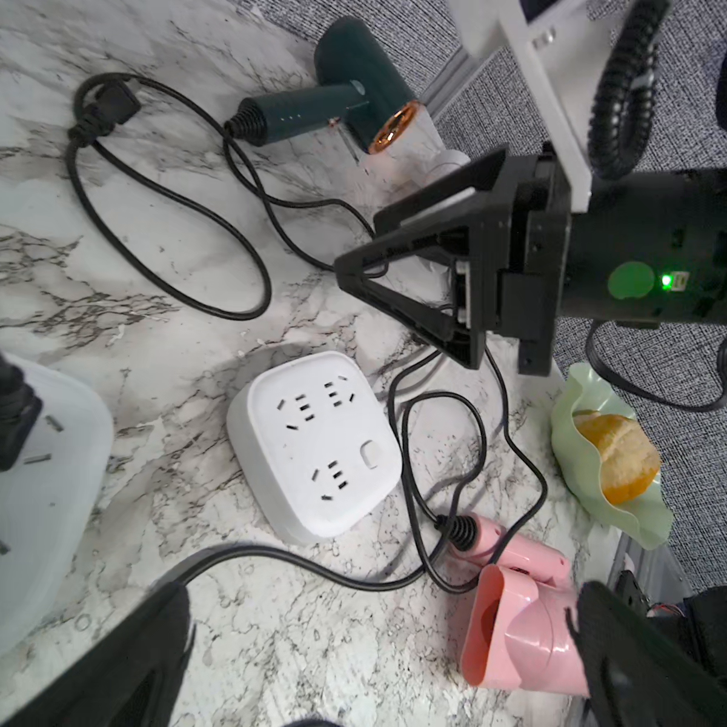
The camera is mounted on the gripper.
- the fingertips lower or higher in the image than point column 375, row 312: lower
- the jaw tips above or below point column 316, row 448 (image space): below
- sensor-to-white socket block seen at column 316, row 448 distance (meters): 0.230
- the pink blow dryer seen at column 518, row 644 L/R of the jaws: right
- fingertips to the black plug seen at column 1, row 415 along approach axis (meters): 0.045
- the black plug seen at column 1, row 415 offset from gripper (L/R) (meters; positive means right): -0.116
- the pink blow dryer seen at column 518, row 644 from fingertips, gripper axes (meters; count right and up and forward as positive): [0.091, -0.175, 0.095]
